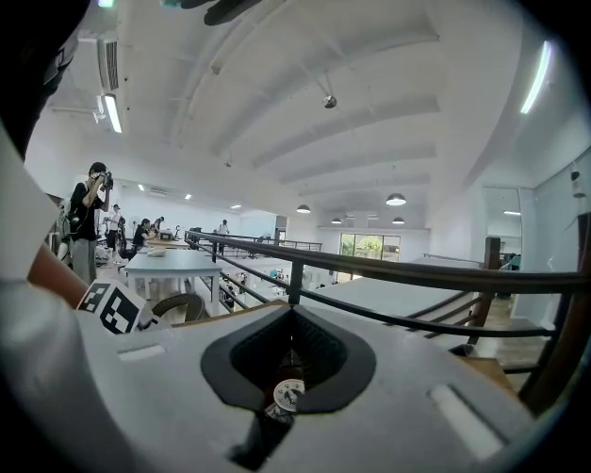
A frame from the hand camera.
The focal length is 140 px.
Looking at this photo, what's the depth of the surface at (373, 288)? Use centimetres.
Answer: 177.8 cm
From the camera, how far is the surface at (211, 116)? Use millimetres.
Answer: 2253 mm
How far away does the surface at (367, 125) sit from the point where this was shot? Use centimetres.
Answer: 239.2 cm
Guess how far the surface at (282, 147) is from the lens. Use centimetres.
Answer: 361.1 cm
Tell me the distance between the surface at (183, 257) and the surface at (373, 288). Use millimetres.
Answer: 2380 mm
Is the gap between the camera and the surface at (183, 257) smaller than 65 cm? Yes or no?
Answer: no
